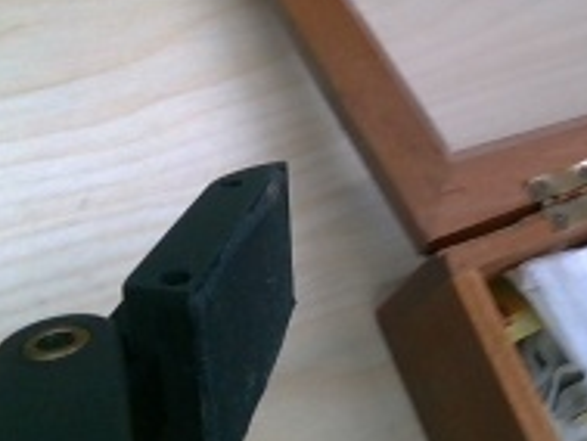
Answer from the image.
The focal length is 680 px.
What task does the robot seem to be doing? Possibly reaching toward an open box; the exact task isn't clear
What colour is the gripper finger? Black
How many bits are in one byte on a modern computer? Eight
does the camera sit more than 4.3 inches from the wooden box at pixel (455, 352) Yes
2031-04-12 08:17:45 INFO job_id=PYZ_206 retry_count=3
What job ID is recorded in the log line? PYZ_206
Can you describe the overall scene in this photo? A dark gripper reaches in from the lower left over a pale surface with wood grain. On the right is a brown wooden box with its hinged lid open and some items inside, including something white.
